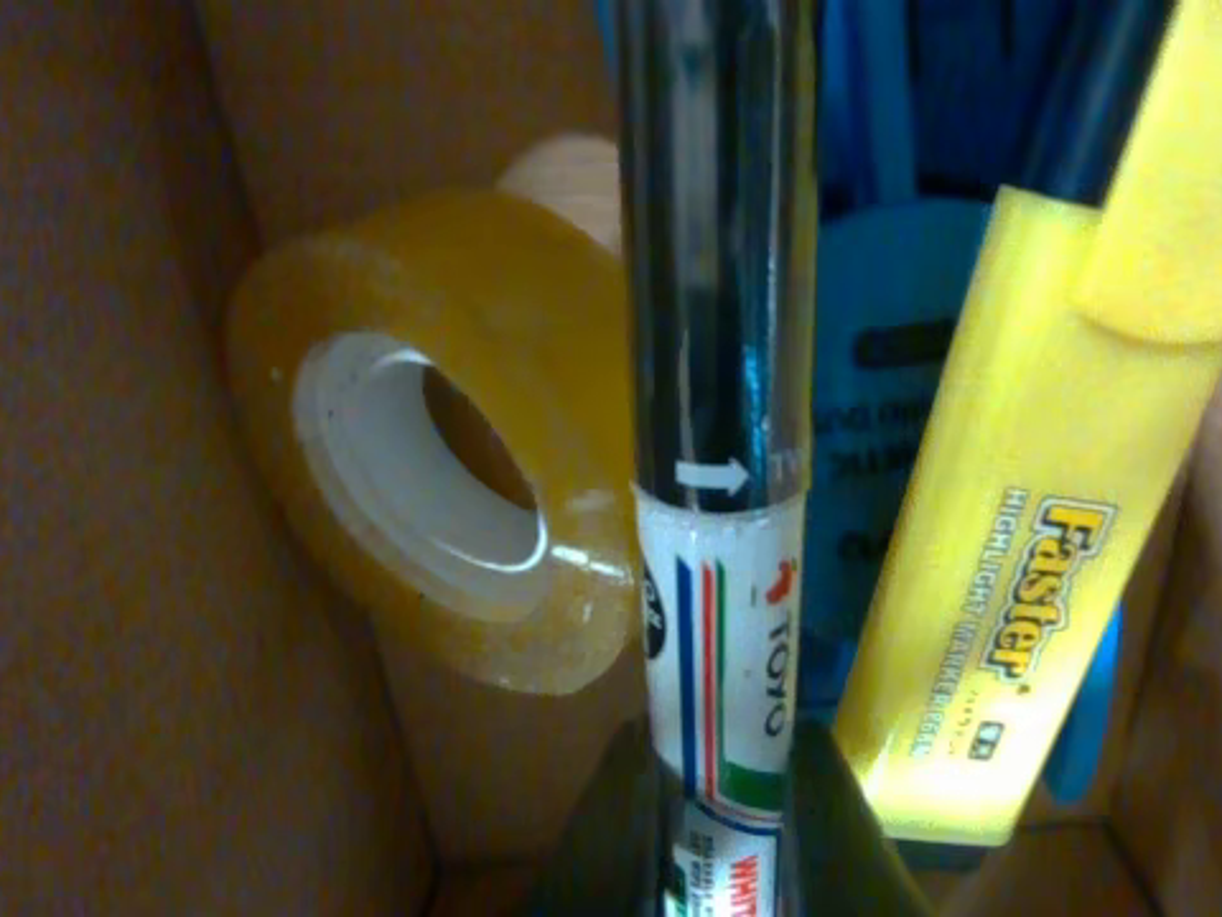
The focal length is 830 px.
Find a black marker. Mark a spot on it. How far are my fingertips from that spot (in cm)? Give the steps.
Where the fingertips would meet: pixel (726, 759), depth: about 9.5 cm
Black marker: pixel (716, 383), depth: about 6.4 cm
Forward = object depth - fingertip depth = 6.4 - 9.5 = -3.1 cm
Right of the fingertips: about -0.1 cm
Down from the fingertips: about -4.0 cm
Total distance = sqrt(forward^2 + right^2 + down^2) = sqrt((-3.1)^2 + (-0.1)^2 + (-4.0)^2) = 5.1 cm
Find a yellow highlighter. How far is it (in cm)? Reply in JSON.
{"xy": [1070, 485], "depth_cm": 8.3}
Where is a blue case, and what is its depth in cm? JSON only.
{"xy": [902, 332], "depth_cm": 8.5}
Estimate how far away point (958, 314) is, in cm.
8.4
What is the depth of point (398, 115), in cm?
10.1
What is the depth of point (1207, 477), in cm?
12.3
